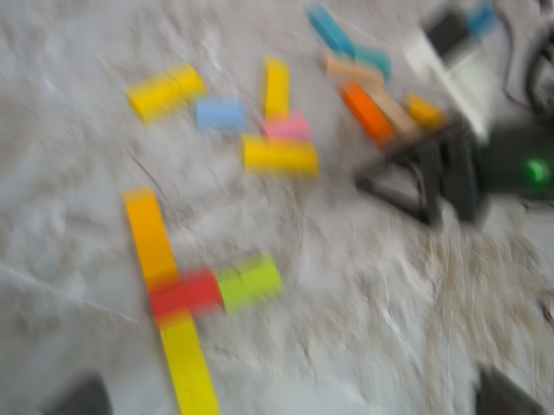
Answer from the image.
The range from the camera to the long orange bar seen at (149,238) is 35.8 centimeters.
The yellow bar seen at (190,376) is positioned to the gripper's left.
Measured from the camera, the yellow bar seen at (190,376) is 31.0 centimeters away.
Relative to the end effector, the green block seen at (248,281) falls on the left.
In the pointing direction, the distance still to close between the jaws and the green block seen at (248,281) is 21.7 centimeters.
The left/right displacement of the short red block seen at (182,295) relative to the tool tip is 9.8 centimeters to the left.
